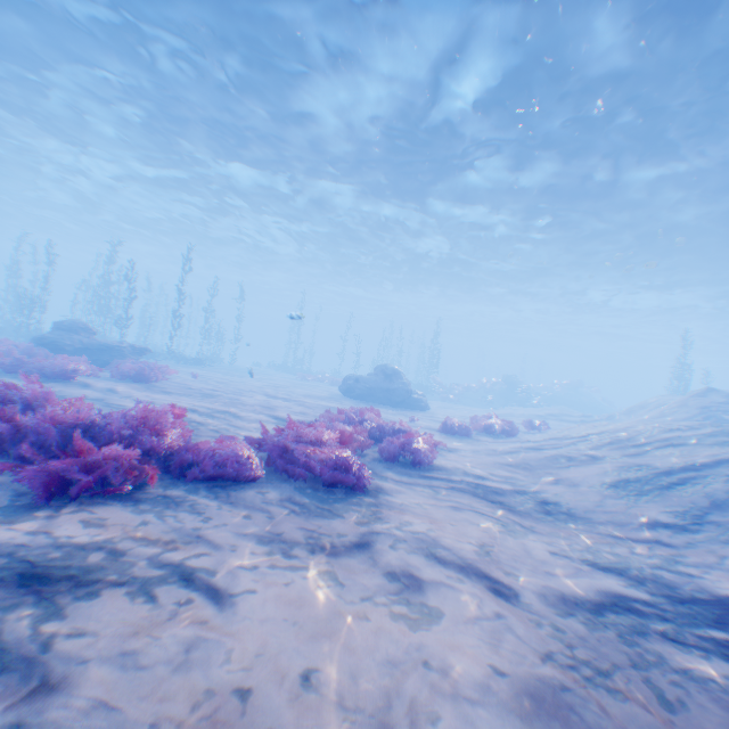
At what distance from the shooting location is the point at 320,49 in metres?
13.0

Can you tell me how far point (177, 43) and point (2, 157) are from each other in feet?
77.6

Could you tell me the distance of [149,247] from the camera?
1865 inches

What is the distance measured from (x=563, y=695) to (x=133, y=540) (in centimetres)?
334

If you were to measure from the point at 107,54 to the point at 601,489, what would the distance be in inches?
888

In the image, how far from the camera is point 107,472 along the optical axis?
3895 millimetres

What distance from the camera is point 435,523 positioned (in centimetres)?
457

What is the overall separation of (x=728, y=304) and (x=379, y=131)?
35752 mm

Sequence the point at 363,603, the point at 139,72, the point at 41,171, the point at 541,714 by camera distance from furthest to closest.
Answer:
the point at 41,171 → the point at 139,72 → the point at 363,603 → the point at 541,714

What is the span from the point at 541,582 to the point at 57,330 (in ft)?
62.2

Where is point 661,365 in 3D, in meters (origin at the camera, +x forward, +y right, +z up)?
(76.19, 62.02, -0.12)

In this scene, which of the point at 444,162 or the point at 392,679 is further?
the point at 444,162

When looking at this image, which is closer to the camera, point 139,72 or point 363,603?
point 363,603

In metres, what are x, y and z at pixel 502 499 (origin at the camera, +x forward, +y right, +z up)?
(6.04, 2.29, -2.24)

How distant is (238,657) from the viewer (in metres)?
2.11

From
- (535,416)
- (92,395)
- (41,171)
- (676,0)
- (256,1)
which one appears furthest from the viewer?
(41,171)

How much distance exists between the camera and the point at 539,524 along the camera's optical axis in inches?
202

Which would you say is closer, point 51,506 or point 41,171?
point 51,506

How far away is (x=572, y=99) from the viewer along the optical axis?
13.3 metres

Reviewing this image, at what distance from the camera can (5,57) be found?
16.1 meters

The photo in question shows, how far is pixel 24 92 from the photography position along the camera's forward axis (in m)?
18.4

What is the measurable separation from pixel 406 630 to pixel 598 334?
6350 cm

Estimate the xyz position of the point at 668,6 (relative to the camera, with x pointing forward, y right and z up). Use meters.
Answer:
(9.80, 8.16, 9.63)
